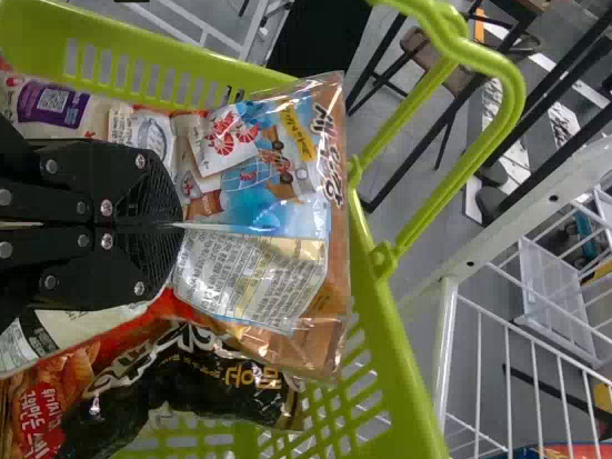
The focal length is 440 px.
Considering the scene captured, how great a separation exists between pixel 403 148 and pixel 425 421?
220.0 centimetres

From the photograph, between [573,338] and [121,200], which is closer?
[121,200]

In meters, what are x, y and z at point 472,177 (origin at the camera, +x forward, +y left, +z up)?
(2.414, -0.939, 0.295)

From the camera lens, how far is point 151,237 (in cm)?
15.6

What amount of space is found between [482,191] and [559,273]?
56.3 centimetres

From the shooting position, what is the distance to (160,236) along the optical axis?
16.1 centimetres

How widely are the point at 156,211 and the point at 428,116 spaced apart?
8.671 ft

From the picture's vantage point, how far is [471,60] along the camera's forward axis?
0.157m

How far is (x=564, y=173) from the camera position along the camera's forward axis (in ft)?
0.806

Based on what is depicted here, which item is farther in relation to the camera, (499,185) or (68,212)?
(499,185)

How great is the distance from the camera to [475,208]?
2.248 meters

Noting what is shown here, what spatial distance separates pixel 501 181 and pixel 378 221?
1025 millimetres

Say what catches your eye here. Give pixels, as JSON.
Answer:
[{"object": "green basket", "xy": [408, 369]}, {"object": "blue-and-brown snack bag", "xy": [263, 269]}]

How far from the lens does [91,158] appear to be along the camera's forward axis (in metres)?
0.128

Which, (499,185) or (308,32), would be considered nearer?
(308,32)

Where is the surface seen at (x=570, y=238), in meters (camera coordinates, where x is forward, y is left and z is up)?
(2.489, -1.559, -0.053)

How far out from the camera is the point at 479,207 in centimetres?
226.3

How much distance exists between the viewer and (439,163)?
236.0 centimetres
